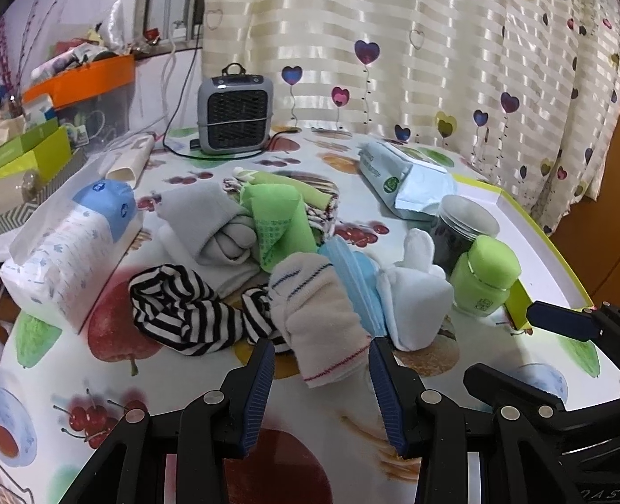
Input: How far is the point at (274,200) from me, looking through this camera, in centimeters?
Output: Around 20.2 centimeters
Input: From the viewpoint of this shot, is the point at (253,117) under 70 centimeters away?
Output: Yes
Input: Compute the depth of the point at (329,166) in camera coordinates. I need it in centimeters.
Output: Around 41.6 centimeters
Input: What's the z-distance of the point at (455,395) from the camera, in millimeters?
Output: Around 157 millimeters
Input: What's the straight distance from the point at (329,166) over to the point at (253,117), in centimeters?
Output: Around 14.6 centimeters
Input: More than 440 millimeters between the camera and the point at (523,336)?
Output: No
